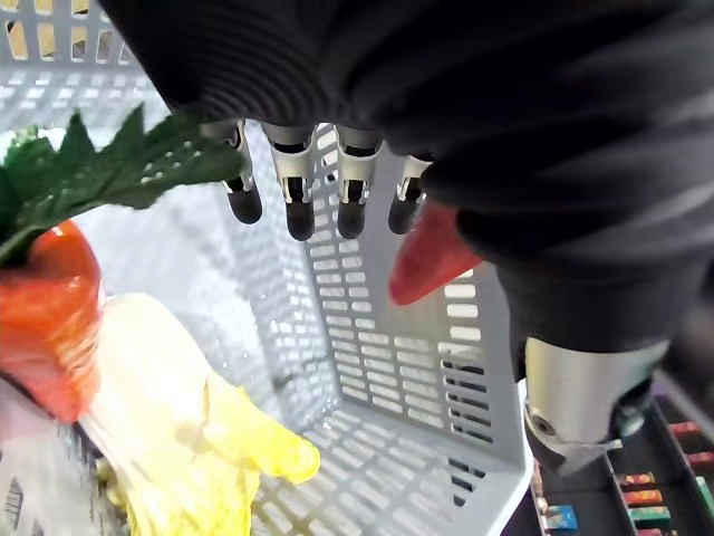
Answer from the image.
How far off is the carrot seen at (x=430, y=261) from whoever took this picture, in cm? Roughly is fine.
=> approx. 13 cm
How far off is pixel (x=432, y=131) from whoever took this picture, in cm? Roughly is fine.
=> approx. 6 cm
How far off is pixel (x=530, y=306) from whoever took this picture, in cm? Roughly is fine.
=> approx. 10 cm
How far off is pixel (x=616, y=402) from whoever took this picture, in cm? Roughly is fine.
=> approx. 10 cm
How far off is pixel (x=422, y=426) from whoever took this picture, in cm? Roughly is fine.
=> approx. 32 cm
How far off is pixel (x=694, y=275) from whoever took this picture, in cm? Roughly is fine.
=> approx. 9 cm
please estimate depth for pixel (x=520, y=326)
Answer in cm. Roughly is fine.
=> approx. 11 cm
